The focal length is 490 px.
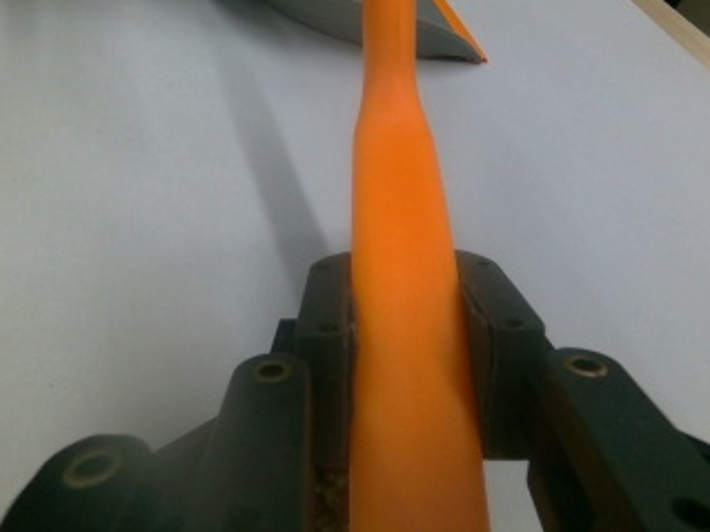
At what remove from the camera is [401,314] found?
84 millimetres

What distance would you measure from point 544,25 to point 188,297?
1.029 feet

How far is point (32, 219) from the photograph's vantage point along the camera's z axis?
16.9 cm

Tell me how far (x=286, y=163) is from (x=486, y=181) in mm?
92

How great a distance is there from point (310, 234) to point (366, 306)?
0.104 metres

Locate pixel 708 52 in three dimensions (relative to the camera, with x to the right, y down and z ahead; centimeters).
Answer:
(30.4, -18.4, 41.0)

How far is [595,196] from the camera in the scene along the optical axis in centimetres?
23.2

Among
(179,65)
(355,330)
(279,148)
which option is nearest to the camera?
(355,330)

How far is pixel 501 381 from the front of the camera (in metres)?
0.074

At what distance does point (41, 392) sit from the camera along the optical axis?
136mm

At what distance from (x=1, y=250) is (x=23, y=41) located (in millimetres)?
127

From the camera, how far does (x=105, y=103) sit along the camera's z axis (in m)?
0.211

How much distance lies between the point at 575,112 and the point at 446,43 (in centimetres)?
8.4

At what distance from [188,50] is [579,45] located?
0.256 meters

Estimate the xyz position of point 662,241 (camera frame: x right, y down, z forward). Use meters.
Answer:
(0.142, -0.011, 0.221)

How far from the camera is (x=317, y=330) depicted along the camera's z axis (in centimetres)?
7.6

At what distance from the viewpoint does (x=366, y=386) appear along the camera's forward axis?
79mm

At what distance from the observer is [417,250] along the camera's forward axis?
0.089 m

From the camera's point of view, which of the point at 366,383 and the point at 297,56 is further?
the point at 297,56

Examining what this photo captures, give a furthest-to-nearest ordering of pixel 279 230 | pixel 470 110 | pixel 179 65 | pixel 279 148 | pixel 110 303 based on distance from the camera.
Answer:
pixel 470 110 > pixel 179 65 > pixel 279 148 > pixel 279 230 > pixel 110 303

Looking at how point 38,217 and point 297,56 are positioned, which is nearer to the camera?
point 38,217

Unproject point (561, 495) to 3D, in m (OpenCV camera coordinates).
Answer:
(0.027, 0.030, 0.064)

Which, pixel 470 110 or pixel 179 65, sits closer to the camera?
pixel 179 65
